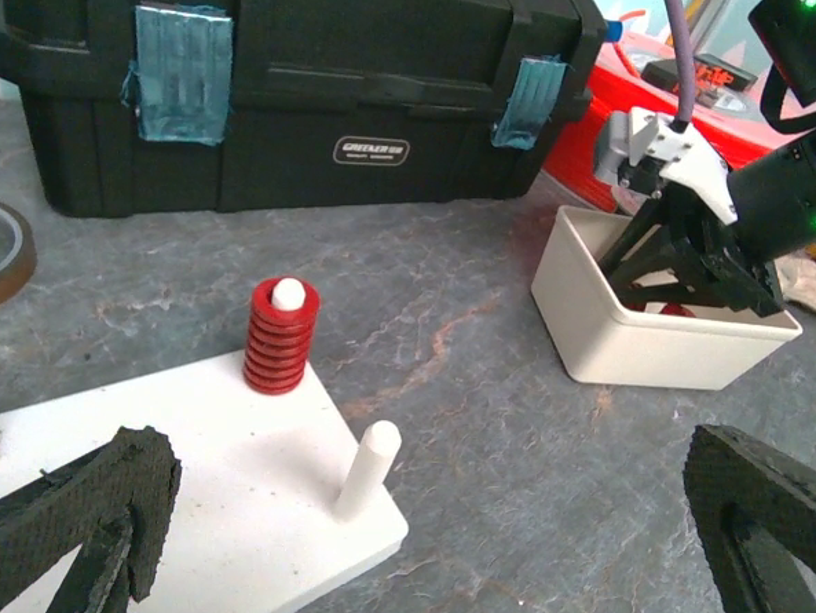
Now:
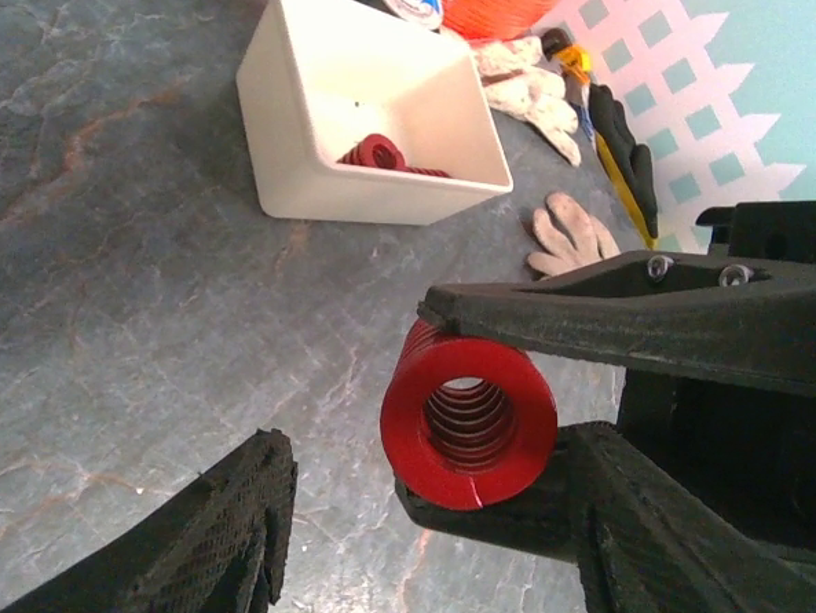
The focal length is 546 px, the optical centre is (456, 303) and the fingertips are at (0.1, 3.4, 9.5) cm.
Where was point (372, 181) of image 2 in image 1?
[668, 329]
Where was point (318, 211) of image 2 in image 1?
[618, 374]
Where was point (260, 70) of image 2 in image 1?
[552, 272]
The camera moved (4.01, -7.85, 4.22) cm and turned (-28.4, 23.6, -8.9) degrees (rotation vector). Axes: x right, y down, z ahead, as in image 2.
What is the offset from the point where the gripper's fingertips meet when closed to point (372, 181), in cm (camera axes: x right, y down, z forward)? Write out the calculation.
In image 1: (668, 329)
Lens distortion: small
Without the rotation = (668, 329) rotated by (28.4, -23.6, 8.9) degrees = (453, 63)
Disparity in y = 63 - 181 = -118 px
Pixels from centre = 63 - 303 = -240 px
Depth = (focal length * move down - pixels from centre * move ahead) / disparity = (546 * (-7.85) - (-240) * 4.22) / (-118) = (-4286.1 - (-1012.8)) / (-118) = -3273.3 / (-118) = 27.7 cm
Right of the camera = (x - centre x) * depth / focal length = (372 - 456) * 27.7 / 546 = -4.3 cm
Down from the camera = (y - centre y) * depth / focal length = (181 - 303) * 27.7 / 546 = -6.2 cm
Offset = (right, down, depth) - fingertips = (-4.3, -6.2, 27.7) - (0.1, 3.4, 9.5) = (-4.4, -9.6, 18.2) cm
Would closing now pinch that exact spot? no
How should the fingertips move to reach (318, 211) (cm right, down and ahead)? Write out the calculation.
In image 1: (618, 374)
Lens distortion: small
Without the rotation = (618, 374) rotated by (28.4, -23.6, 8.9) degrees = (396, 100)
Disparity in y = 100 - 211 = -111 px
Pixels from centre = 100 - 303 = -203 px
Depth = (focal length * move down - pixels from centre * move ahead) / disparity = (546 * (-7.85) - (-203) * 4.22) / (-111) = (-4286.1 - (-856.66)) / (-111) = -3429.44 / (-111) = 30.9 cm
Right of the camera = (x - centre x) * depth / focal length = (318 - 456) * 30.9 / 546 = -7.8 cm
Down from the camera = (y - centre y) * depth / focal length = (211 - 303) * 30.9 / 546 = -5.2 cm
Offset = (right, down, depth) - fingertips = (-7.8, -5.2, 30.9) - (0.1, 3.4, 9.5) = (-7.9, -8.6, 21.4) cm
Would closing now pinch that exact spot? no
